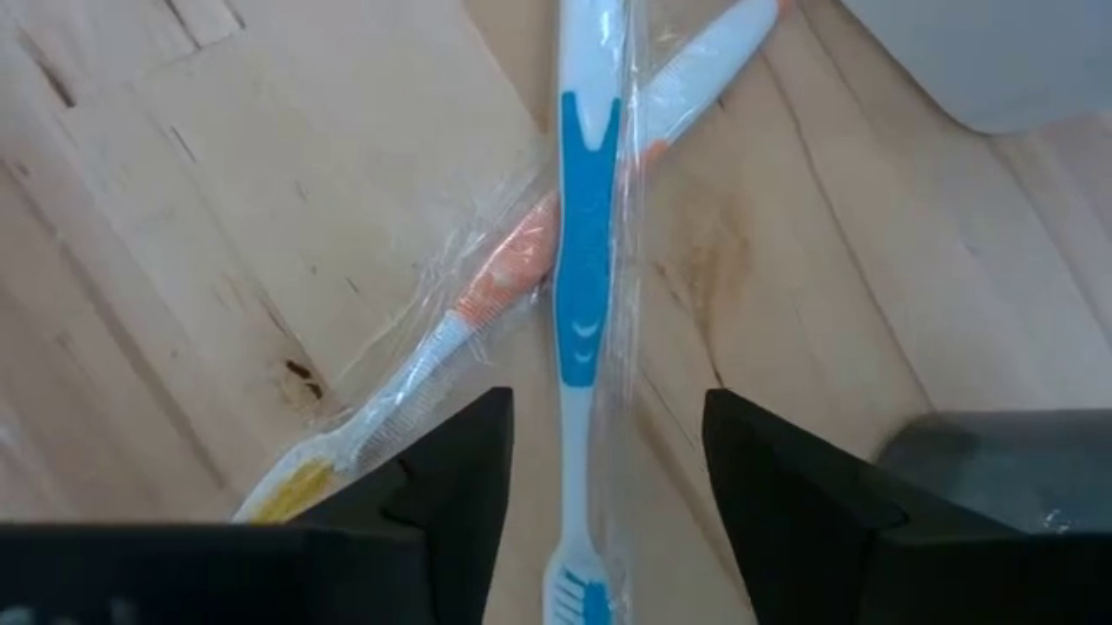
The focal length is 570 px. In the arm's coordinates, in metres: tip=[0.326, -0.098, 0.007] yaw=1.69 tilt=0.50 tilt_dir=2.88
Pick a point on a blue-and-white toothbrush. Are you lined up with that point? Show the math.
Blue-and-white toothbrush: at (588, 261)
Spot straight below the gripper: (592, 406)
Offset right in the picture ~ -0.002 m
Offset up in the picture ~ 0.031 m
Picture right, in the arm's axes = (cos(yaw), sin(yaw)) = (cos(1.69), sin(1.69)) = (-0.119, 0.993)
Picture up, in the arm's axes = (-sin(yaw), cos(yaw)) = (-0.993, -0.119)
Move = offset right * picture right + offset up * picture up = -0.002 * (-0.119, 0.993) + 0.031 * (-0.993, -0.119) = (-0.031, -0.006) m
Goal = tip + move = (0.326, -0.098) + (-0.031, -0.006) = (0.295, -0.104) m
Length of the move = sqrt((-0.031)**2 + (-0.006)**2) = 0.032 m
Lined up (within 0.02 m)? 0.032 >= 0.02, so no
